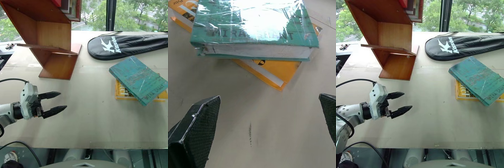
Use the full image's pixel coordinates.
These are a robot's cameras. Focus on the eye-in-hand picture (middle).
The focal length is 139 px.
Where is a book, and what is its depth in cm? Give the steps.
Position in the image: (252, 25)
Edges: (192, 30), (314, 30)
Span in pixels = 314 - 192 = 122 px
Real span ≈ 17.3 cm
Distance = focal length * real span / span in pixels = 139 * 17.3 / 122 = 19.7 cm
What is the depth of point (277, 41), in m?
0.184
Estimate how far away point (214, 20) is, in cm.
18.5
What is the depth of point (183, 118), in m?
0.067
